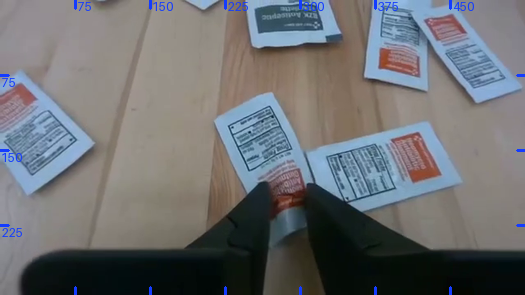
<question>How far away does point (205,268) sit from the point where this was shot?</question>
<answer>36 mm</answer>
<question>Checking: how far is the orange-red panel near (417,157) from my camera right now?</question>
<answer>121 mm</answer>
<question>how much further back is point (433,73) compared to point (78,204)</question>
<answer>23 mm</answer>
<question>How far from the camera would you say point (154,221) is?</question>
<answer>114 mm</answer>
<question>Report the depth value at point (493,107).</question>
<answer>132 mm</answer>
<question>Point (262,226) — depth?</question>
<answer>74 mm</answer>
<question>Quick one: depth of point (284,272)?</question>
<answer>106 mm</answer>
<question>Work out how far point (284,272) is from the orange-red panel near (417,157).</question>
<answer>78 mm</answer>
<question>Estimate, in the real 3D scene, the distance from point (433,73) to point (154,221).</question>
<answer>156 mm</answer>
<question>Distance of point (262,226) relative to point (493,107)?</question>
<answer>135 mm</answer>
